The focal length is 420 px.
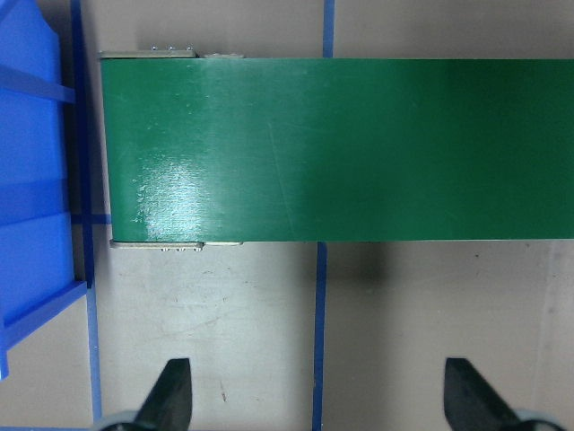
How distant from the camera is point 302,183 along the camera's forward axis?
351 mm

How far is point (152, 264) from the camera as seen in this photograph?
0.430 meters

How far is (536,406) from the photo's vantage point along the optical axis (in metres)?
0.460

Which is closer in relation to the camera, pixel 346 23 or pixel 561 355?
pixel 346 23

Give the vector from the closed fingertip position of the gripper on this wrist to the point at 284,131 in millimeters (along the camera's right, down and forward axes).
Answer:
(-16, -128, 185)

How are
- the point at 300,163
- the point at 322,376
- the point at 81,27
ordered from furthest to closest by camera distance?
the point at 322,376
the point at 81,27
the point at 300,163

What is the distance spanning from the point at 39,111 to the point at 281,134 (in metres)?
0.210

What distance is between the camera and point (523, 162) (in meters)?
0.350

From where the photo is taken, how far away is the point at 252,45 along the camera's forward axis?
0.399 m

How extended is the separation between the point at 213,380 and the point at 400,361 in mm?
204

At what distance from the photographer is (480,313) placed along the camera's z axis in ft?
1.453

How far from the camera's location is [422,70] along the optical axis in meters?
0.338

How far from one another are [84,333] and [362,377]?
0.301 meters

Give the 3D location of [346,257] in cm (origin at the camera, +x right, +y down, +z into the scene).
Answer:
(5.9, 4.1, 43.1)

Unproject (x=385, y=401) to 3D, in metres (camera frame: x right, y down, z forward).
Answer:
(0.105, 0.203, 0.457)

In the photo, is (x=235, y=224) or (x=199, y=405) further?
(x=199, y=405)

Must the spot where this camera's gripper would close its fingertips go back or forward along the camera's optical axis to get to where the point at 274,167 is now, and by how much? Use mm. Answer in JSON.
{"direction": "forward", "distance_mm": 189}

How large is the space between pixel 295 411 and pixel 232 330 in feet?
0.379

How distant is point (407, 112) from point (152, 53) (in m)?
0.212

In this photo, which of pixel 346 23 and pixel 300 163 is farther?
pixel 346 23

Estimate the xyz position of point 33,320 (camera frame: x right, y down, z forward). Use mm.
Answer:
(-210, 84, 340)

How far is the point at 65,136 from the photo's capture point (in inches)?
16.02

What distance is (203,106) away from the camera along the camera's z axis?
341mm

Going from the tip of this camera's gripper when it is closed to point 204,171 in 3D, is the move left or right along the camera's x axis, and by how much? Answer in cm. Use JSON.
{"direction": "left", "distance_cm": 8.3}

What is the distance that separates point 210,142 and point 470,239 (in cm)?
23.6

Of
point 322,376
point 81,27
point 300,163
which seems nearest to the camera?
point 300,163

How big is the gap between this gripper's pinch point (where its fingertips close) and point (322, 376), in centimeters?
31.4
